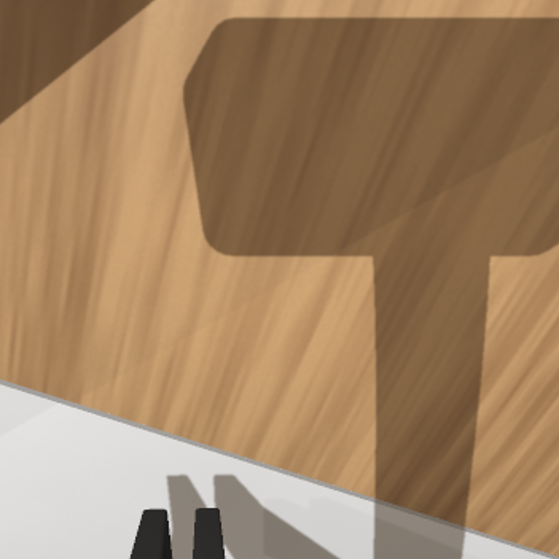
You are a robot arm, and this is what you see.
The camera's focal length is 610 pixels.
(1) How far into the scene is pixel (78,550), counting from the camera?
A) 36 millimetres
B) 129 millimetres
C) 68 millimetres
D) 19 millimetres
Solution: B
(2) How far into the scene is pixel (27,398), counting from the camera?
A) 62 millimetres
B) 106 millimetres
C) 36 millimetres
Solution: B
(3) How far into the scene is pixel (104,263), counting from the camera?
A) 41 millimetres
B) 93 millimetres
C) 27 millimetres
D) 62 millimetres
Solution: B
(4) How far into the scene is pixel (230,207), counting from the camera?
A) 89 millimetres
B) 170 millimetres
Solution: A
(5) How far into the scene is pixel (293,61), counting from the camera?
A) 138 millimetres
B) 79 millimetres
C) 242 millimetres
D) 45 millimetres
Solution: B
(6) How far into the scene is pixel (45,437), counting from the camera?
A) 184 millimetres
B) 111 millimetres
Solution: B
